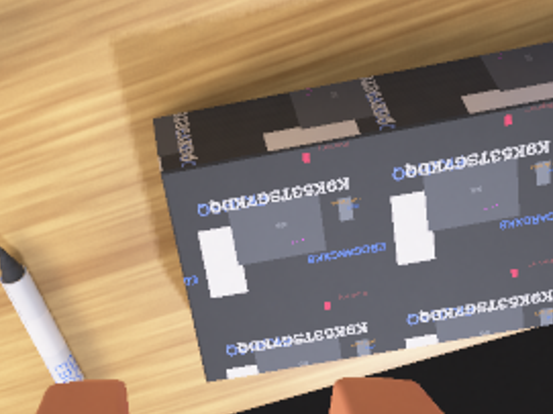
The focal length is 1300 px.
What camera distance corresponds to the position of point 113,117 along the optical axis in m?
0.405

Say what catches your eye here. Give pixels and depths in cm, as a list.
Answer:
- pen (37, 319): 43.7 cm
- box (509, 188): 40.5 cm

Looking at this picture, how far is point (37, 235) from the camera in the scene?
0.428 m

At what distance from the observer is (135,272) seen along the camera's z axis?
1.455ft

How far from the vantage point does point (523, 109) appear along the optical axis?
389mm
